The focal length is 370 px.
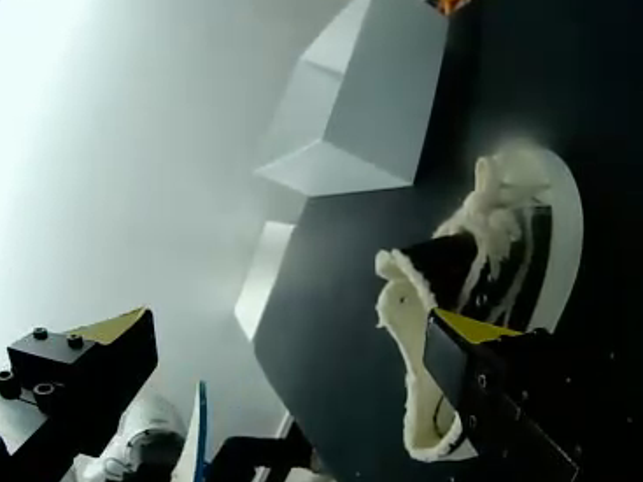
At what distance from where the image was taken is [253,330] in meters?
1.325

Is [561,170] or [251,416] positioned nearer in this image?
[561,170]

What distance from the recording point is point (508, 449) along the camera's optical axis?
0.205 ft

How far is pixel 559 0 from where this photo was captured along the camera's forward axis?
281 mm

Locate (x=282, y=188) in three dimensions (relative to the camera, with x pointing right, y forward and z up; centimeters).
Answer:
(-17.1, 162.5, 23.3)

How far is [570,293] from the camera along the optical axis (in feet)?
0.752

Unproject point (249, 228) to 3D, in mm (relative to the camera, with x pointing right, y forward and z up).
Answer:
(-311, 1586, 51)

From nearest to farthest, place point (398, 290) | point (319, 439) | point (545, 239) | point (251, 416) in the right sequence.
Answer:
point (545, 239) → point (398, 290) → point (319, 439) → point (251, 416)

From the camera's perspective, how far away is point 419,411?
26.8 cm

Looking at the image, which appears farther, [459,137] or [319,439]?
[319,439]

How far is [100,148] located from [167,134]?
301 mm

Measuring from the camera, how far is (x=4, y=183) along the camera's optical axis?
1.159m

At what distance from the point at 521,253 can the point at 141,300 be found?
154.0 centimetres

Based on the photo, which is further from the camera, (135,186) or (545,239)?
(135,186)

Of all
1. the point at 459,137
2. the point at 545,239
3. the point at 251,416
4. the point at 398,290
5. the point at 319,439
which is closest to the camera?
the point at 545,239

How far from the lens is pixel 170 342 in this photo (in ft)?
4.985

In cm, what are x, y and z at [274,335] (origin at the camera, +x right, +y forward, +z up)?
(-9.4, 73.9, -19.6)

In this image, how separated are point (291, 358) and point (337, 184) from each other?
0.310 metres

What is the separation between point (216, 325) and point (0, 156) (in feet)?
4.109

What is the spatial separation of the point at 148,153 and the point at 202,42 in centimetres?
55.2

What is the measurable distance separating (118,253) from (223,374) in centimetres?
74.3

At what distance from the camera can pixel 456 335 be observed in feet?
0.317

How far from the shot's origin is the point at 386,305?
279mm
